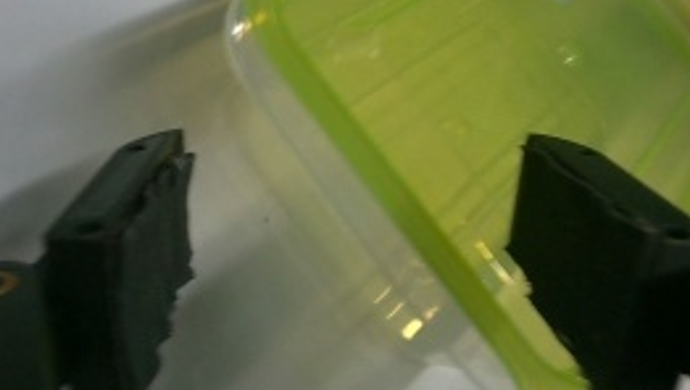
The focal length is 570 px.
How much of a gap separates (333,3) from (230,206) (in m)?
0.074

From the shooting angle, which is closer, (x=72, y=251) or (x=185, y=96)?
(x=72, y=251)

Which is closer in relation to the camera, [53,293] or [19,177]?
[53,293]

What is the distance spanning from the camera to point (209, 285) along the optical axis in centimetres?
12.9

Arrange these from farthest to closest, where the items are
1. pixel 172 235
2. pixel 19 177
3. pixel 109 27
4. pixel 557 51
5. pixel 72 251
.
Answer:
pixel 557 51 → pixel 109 27 → pixel 19 177 → pixel 172 235 → pixel 72 251

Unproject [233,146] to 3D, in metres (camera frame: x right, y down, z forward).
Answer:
(-0.028, -0.012, 0.142)

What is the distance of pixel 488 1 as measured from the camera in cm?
20.1

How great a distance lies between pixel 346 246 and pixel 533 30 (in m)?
0.115

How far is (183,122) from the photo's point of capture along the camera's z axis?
0.452 feet

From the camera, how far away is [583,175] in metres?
0.088

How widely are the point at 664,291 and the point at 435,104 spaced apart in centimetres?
11.1

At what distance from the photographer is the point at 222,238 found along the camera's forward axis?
134 millimetres

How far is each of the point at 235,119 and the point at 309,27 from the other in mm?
39

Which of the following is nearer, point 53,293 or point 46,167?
point 53,293

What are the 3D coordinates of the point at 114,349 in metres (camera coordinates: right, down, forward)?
(-0.028, 0.019, 0.068)

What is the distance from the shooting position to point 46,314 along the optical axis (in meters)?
0.062

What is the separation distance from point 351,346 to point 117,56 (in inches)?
3.57

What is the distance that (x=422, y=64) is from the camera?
18.0 cm

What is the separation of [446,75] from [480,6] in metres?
0.034

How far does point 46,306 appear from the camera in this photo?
0.210 ft

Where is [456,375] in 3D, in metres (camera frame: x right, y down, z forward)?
(0.028, 0.046, 0.152)

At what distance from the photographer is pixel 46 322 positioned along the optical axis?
0.200ft

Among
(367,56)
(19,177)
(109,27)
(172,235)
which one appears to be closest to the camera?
(172,235)
